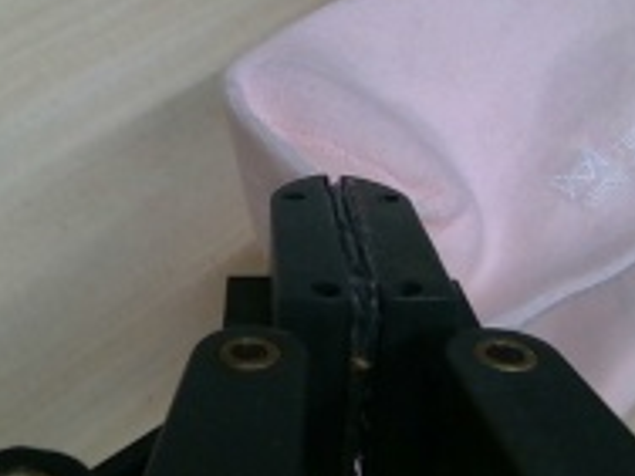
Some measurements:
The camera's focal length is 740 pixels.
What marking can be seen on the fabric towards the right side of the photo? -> A pale, white stitched-looking design
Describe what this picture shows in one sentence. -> A black two-fingered gripper is close to a piece of pale pink fabric lying on a light wood-like surface.
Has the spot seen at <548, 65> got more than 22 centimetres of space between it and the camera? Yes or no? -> No
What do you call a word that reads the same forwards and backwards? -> A word that reads the same forwards and backwards is called a palindrome.
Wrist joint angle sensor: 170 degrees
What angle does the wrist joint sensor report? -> The wrist joint sensor reports 170 degrees.
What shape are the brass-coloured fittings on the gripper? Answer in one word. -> Round
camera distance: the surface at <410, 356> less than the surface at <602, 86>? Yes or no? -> Yes
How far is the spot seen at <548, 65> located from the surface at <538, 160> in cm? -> ~2.5 centimetres
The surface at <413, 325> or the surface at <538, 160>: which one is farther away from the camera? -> The surface at <538, 160>
